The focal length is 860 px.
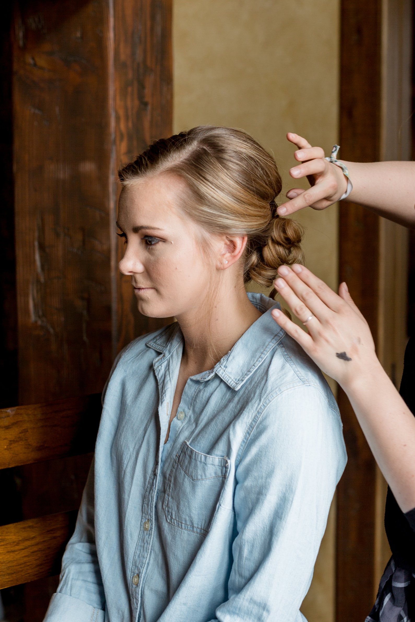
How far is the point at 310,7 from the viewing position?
242 cm

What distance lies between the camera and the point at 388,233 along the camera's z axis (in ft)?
7.81

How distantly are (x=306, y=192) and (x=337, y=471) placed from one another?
41 cm

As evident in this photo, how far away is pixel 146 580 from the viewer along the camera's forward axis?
125cm

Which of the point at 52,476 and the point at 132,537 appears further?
the point at 52,476

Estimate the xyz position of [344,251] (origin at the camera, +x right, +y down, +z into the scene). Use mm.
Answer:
(385, -167, 2407)

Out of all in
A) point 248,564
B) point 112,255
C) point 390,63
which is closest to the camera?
point 248,564

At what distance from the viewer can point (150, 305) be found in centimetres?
129

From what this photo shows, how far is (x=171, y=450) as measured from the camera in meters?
1.26

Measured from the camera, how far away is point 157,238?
4.15 feet

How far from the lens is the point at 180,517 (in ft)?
3.98

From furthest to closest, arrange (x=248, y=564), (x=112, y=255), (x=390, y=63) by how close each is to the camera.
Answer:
(x=390, y=63), (x=112, y=255), (x=248, y=564)

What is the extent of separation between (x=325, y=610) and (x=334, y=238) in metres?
1.10

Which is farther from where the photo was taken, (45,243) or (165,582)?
(45,243)

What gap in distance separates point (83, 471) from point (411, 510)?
0.94 metres

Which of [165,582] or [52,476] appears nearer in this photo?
[165,582]

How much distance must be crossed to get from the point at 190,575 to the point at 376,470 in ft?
4.32

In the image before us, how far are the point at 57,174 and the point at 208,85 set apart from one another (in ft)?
3.06

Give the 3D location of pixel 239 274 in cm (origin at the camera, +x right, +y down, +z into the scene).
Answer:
(5, -6, 135)

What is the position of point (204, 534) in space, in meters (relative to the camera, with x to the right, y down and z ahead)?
(0.00, 0.31, 1.18)

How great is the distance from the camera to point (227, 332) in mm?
1317

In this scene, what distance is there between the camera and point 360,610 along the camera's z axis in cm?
244

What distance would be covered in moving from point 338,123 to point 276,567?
5.23 feet
